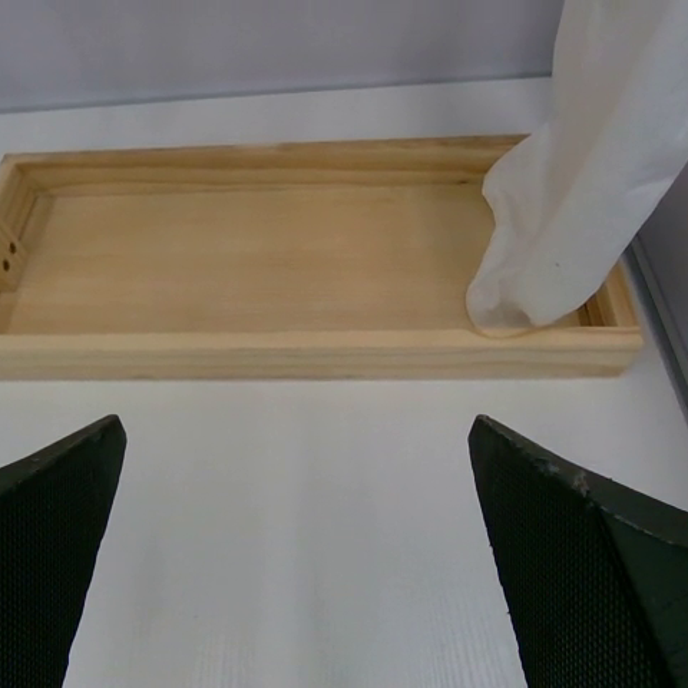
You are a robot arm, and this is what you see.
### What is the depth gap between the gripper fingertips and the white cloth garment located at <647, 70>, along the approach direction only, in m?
about 0.168 m

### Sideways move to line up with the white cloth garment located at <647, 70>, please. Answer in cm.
right: 15.2 cm

